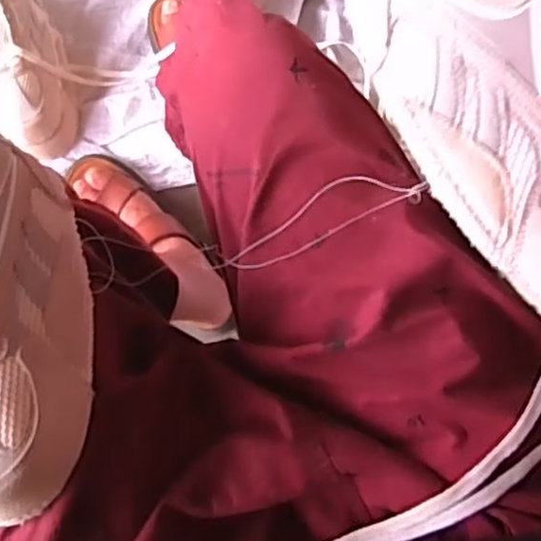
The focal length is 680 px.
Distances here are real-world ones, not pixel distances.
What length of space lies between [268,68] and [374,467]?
0.776 ft

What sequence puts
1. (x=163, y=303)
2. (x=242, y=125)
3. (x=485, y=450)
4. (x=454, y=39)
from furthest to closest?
(x=163, y=303) → (x=485, y=450) → (x=242, y=125) → (x=454, y=39)

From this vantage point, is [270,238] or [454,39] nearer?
[454,39]

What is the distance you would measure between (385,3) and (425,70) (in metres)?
0.034

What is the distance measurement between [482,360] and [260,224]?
149 millimetres

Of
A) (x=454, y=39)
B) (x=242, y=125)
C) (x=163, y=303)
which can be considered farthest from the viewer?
(x=163, y=303)

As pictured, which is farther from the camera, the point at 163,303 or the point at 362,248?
the point at 163,303

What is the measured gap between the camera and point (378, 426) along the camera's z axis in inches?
16.43

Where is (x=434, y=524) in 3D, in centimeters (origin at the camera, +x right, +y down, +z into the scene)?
(9.2, 13.9, 41.0)

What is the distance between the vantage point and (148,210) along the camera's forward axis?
80.1cm

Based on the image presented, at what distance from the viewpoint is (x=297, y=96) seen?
0.372m

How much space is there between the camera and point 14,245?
384 millimetres

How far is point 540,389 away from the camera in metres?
0.414

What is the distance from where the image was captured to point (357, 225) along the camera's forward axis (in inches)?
14.91

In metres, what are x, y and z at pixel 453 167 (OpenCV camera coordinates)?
(0.082, -0.047, 0.302)

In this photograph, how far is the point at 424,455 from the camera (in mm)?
411

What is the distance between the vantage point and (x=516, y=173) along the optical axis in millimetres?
298

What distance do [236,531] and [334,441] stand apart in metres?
0.083

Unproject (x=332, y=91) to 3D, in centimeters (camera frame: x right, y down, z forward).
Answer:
(3.5, -10.3, 37.6)

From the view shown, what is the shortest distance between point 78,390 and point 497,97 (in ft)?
0.896

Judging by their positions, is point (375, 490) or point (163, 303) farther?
point (163, 303)

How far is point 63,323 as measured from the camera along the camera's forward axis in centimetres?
40.0

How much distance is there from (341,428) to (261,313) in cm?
8.7
